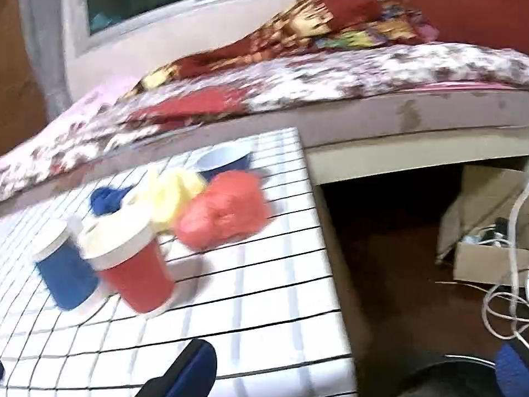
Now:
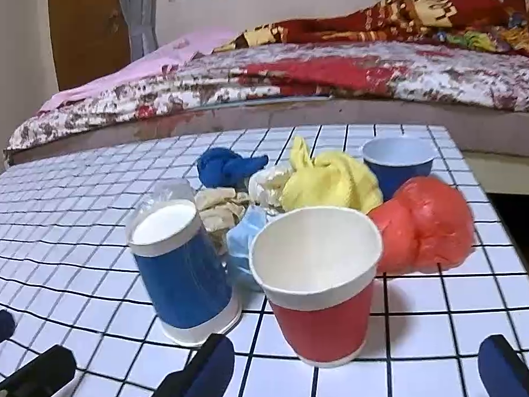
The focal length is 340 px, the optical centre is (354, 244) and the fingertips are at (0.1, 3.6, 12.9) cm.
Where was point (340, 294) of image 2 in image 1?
[128, 250]
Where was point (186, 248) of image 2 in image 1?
[60, 251]
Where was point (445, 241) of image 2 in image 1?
[241, 215]
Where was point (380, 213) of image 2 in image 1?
[191, 205]
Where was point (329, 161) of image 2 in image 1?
[167, 177]
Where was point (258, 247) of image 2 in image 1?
[90, 236]
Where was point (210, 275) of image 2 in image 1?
[80, 270]
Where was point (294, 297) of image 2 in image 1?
[101, 258]
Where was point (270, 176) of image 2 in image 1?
[129, 199]
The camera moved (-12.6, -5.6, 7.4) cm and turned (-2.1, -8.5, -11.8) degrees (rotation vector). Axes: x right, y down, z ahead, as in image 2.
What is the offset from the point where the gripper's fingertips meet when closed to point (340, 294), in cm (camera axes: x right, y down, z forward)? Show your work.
Same point in image 1: (128, 250)
Lens distortion: too large to triangulate
Estimated depth ≈ 15.6 cm
Right of the camera = (x − centre x) × depth ÷ focal length = (340 − 354) × 15.6 ÷ 340 = -0.6 cm
Down from the camera = (y − centre y) × depth ÷ focal length = (294 − 244) × 15.6 ÷ 340 = 2.3 cm
Offset = (right, down, depth) − fingertips = (-0.6, 2.3, 15.6) − (0.1, 3.6, 12.9) = (-0.7, -1.3, 2.7) cm
Is that point where the fingertips would close? no
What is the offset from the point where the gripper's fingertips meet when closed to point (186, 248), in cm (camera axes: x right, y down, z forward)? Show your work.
Same point in image 1: (60, 251)
Lens distortion: too large to triangulate
Estimated depth ≈ 18.6 cm
Right of the camera ≈ -10.1 cm
Down from the camera ≈ 0.2 cm
Offset = (right, down, depth) − fingertips = (-10.1, 0.2, 18.6) − (0.1, 3.6, 12.9) = (-10.2, -3.4, 5.7) cm
Is that point where the fingertips would close? no
